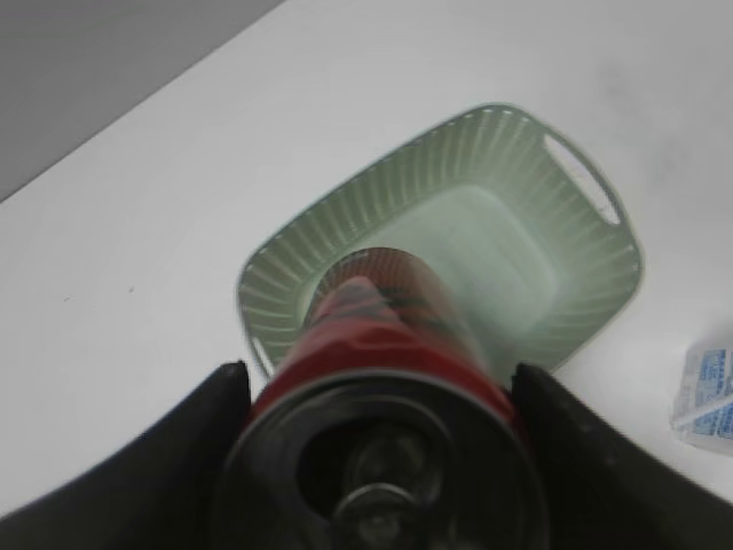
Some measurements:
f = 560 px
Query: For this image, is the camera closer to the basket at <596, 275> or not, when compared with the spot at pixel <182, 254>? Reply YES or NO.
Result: YES
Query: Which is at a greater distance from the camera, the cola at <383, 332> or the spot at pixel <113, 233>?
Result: The spot at pixel <113, 233>
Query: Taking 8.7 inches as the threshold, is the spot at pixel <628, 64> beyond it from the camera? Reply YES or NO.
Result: YES
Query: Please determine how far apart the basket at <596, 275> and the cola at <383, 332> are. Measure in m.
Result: About 0.288 metres
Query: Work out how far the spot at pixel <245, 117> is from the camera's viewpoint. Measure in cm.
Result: About 44.0 centimetres
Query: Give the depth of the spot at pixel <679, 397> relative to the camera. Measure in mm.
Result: About 369 millimetres
